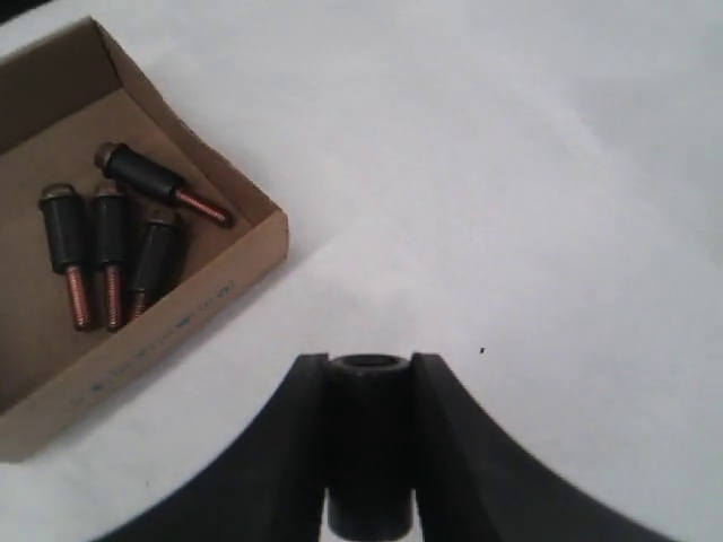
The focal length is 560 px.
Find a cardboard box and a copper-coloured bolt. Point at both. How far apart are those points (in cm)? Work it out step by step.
Cardboard box: pixel (73, 93), depth ≈ 29.3 cm
Copper-coloured bolt: pixel (121, 164), depth ≈ 27.7 cm
Difference in the image plane ≈ 5.0 cm
Depth difference = 29.3 − 27.7 = 1.6 cm
Distance = √(difference in the image plane² + depth difference²) = √(5.0² + 1.6²) = 5.2 cm
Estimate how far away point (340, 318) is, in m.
0.28
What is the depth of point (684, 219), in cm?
32.7
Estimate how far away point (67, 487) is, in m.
0.24
